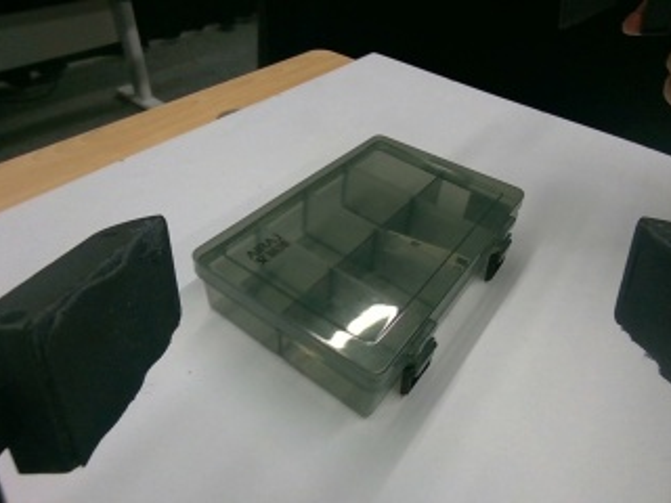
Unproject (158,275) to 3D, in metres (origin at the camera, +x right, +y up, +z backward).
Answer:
(-0.031, -0.004, -0.083)

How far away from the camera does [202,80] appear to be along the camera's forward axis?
6.810 feet

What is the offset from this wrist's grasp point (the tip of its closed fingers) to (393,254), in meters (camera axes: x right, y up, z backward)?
(0.027, -0.007, -0.197)

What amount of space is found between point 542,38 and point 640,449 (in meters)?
0.708

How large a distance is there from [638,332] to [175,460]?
0.220 m

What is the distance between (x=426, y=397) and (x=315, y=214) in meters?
0.147

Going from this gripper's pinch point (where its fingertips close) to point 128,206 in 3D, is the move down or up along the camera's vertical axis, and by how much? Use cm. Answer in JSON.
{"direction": "up", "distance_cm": 3.1}

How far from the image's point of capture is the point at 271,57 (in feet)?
4.659

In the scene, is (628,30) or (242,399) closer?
(242,399)

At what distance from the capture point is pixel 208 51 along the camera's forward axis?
231.6cm

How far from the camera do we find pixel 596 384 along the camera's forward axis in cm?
27.0

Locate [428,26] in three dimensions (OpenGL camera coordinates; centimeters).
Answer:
(19.1, 45.9, -91.3)

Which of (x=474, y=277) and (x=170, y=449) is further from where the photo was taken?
(x=474, y=277)

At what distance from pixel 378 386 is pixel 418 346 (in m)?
0.034

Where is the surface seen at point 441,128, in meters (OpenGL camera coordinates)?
(0.119, 0.138, -0.504)

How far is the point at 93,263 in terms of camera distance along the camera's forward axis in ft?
0.233

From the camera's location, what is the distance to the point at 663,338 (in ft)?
0.242

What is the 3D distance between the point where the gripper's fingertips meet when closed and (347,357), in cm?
12.9

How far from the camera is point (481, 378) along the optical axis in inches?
10.65

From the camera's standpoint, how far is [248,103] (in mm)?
551

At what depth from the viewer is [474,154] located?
0.468 m

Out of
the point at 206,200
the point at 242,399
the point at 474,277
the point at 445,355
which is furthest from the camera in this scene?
the point at 206,200

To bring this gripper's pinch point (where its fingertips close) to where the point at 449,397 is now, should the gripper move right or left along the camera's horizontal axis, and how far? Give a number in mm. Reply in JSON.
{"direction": "right", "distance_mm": 55}

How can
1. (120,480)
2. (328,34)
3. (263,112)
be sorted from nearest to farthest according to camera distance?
(120,480), (263,112), (328,34)

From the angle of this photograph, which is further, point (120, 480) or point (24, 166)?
point (24, 166)

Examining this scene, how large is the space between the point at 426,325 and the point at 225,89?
0.449 meters

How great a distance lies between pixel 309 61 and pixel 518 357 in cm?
53.0
